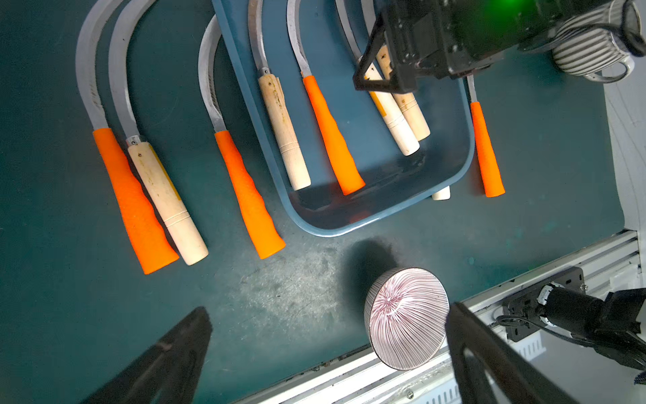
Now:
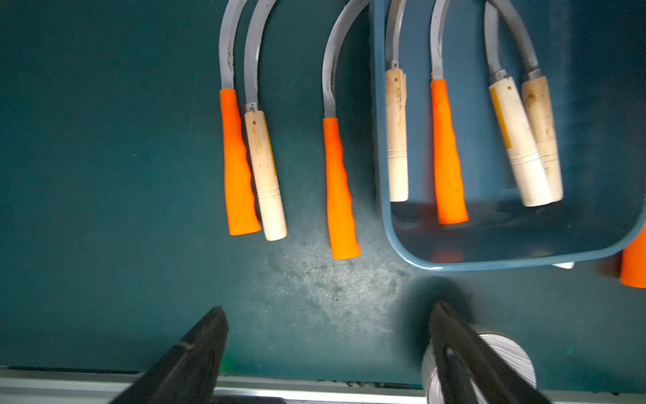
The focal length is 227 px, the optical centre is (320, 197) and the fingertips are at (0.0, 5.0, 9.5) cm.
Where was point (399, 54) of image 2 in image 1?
[267, 61]
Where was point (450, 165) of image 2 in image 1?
[337, 145]
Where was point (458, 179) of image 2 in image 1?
[347, 154]
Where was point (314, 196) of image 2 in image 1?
[228, 208]
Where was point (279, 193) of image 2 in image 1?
[189, 215]
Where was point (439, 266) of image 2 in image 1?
[350, 228]
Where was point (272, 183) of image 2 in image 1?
[177, 208]
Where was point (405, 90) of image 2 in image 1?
[281, 91]
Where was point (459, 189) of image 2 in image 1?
[351, 162]
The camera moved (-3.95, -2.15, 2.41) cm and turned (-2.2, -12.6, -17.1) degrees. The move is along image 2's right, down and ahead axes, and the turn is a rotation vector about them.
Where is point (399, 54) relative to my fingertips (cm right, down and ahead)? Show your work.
In image 1: (267, 61)
Lens distortion: small
With the camera's turn undone = (267, 61) rotated by (2.2, 12.6, 17.1) degrees = (360, 48)
Shift in x = 360 - 399 = -39 px
Pixels from centre = 360 - 320 = 40 px
Depth = (focal length · move right - pixels from centre · move ahead) / shift = (227 · (-3.95) - 40 · 2.41) / (-39) = (-896.65 - 96.4) / (-39) = -993.05 / (-39) = 25.5 cm
Right of the camera ≈ 8.9 cm
Down from the camera ≈ -15.1 cm
Offset = (right, down, depth) - fingertips = (8.9, -15.1, 25.5) - (0.0, 5.0, 9.5) = (8.9, -20.1, 16.0) cm
If I closed now, would that point be between the fingertips? no
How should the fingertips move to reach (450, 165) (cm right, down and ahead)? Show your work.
In image 1: (337, 145)
Lens distortion: small
With the camera's turn undone = (337, 145) rotated by (2.2, 12.6, 17.1) degrees = (406, 148)
Shift in x = 406 - 450 = -44 px
Pixels from centre = 406 - 320 = 86 px
Depth = (focal length · move right - pixels from centre · move ahead) / shift = (227 · (-3.95) - 86 · 2.41) / (-44) = (-896.65 - 207.26) / (-44) = -1103.91 / (-44) = 25.1 cm
Right of the camera ≈ 14.4 cm
Down from the camera ≈ -3.3 cm
Offset = (right, down, depth) - fingertips = (14.4, -3.3, 25.1) - (0.0, 5.0, 9.5) = (14.4, -8.3, 15.6) cm
If I closed now, would that point be between the fingertips? no
